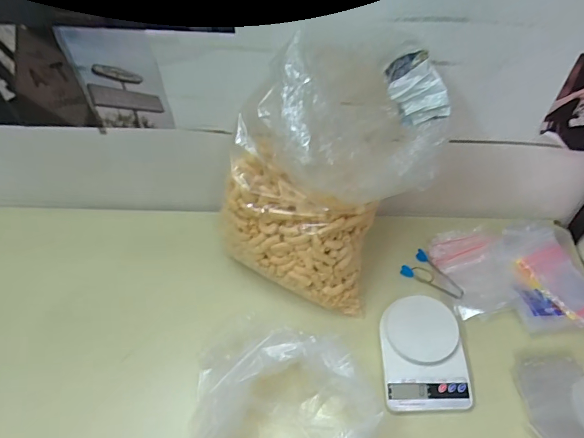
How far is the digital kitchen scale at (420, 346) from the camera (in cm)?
65.6
